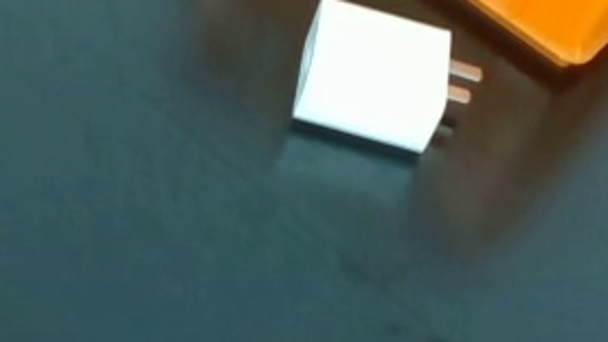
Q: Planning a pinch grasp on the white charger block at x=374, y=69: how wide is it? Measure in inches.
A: Close to 2.2 in.
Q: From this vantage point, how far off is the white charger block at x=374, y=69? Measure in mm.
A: It's 494 mm away.
